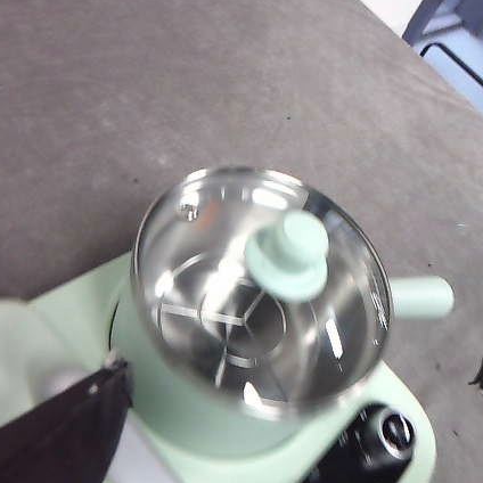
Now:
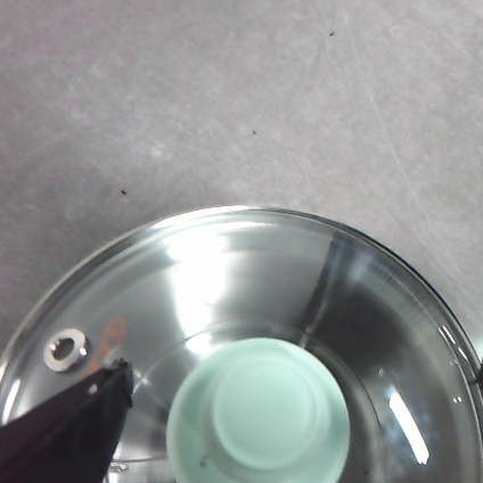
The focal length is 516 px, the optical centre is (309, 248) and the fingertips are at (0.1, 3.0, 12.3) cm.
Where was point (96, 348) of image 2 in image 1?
[201, 216]
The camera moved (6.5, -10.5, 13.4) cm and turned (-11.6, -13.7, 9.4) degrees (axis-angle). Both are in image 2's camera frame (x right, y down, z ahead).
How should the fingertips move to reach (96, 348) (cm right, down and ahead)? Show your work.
Same point in image 1: (201, 216)
Lens distortion: small
Without the rotation = (201, 216) rotated by (11.6, 13.7, -9.4) degrees = (312, 119)
Disparity in y = 119 − 348 = -229 px
Pixels from centre = 119 − 248 = -129 px
Depth = (focal length × move down − pixels from centre × move ahead) ÷ disparity = (516 × (-10.5) − (-129) × 13.4) ÷ (-229) = (-5418 − (-1728.6)) ÷ (-229) = -3689.4 ÷ (-229) = 16.1 cm
Right of the camera = (x − centre x) × depth ÷ focal length = (96 − 309) × 16.1 ÷ 516 = -6.6 cm
Down from the camera = (y − centre y) × depth ÷ focal length = (348 − 248) × 16.1 ÷ 516 = 3.1 cm
Offset = (right, down, depth) − fingertips = (-6.6, 3.1, 16.1) − (0.1, 3.0, 12.3) = (-6.7, 0.1, 3.8) cm
Would the fingertips close on that exact spot? no
